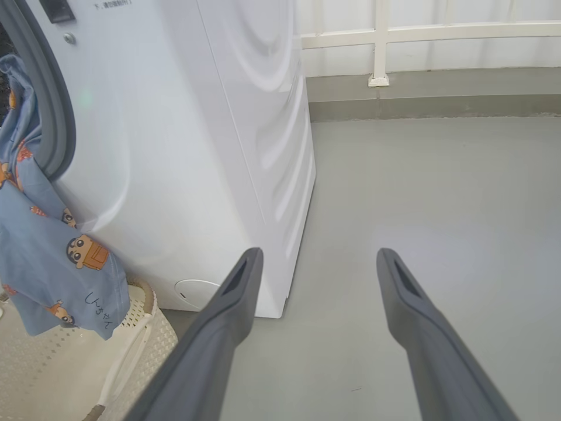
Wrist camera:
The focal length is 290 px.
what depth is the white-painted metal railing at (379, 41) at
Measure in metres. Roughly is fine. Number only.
0.83

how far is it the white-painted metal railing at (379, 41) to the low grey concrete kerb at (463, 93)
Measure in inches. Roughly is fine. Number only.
12

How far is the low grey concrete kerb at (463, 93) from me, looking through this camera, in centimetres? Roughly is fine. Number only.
81

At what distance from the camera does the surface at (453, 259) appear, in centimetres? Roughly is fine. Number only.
47

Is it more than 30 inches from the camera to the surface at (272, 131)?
no

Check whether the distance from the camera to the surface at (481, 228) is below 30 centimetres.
no

